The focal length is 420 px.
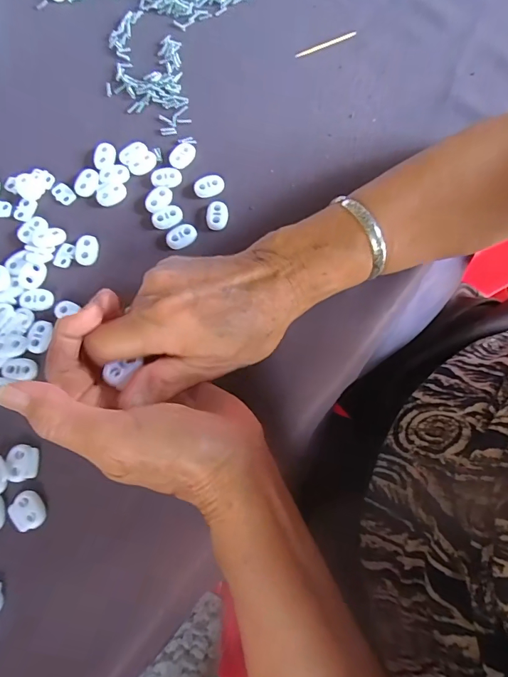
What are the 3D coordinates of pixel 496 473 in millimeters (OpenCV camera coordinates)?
(134, 75, 230)

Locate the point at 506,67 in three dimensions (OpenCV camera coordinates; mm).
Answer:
(212, -228, 350)

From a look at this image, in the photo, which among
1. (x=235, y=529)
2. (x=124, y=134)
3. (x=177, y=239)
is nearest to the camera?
(x=235, y=529)

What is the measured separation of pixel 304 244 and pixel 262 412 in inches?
4.22

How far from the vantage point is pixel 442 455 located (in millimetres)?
264

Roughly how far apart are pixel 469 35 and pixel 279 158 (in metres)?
0.211

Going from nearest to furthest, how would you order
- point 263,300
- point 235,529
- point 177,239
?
point 235,529, point 263,300, point 177,239

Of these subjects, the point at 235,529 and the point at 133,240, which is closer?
the point at 235,529

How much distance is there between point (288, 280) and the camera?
0.790 ft

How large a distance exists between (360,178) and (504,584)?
0.275 m

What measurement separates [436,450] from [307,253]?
0.155 m

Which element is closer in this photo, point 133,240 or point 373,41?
point 133,240

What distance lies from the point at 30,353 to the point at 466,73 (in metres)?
0.408

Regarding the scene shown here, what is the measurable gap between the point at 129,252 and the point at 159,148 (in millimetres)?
89

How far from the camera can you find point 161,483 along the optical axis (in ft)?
0.628

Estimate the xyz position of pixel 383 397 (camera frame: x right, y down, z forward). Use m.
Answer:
(0.113, 0.051, 0.362)

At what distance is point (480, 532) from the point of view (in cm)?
22.7

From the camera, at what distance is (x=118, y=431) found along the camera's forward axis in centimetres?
18.4

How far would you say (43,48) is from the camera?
1.174 feet

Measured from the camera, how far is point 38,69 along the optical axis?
0.356 metres

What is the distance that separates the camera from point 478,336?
1.183ft

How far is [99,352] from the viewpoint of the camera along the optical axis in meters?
0.219

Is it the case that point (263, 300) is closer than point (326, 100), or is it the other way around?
point (263, 300)
